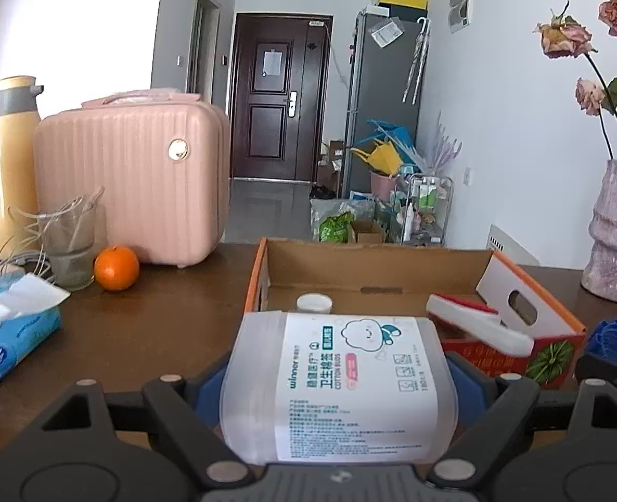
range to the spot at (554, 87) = 1064 millimeters.
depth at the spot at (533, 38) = 1161 millimeters.
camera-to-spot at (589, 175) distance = 898 millimeters.
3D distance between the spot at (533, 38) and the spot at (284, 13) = 3782 millimeters.
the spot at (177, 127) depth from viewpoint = 474 millimeters.
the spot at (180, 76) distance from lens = 3023 millimeters.
